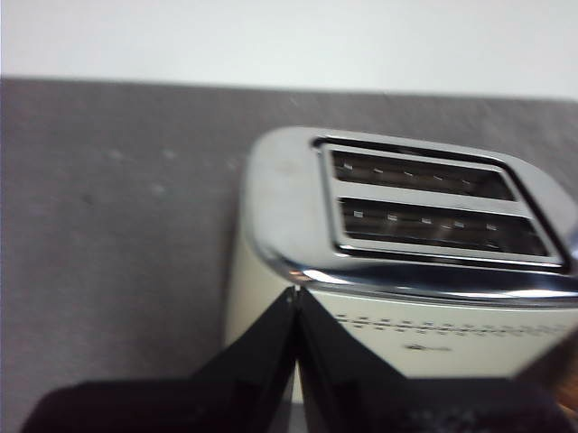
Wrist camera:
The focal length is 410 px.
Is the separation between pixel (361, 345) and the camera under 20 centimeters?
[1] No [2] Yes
2
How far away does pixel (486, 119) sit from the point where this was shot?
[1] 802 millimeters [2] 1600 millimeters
1
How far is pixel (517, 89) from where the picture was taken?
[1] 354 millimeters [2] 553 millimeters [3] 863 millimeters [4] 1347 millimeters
3
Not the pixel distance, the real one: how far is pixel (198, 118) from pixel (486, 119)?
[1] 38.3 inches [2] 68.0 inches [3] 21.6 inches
3
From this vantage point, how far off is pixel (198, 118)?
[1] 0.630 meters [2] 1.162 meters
1
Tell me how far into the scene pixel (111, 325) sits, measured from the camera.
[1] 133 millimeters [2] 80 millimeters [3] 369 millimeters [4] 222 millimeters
3
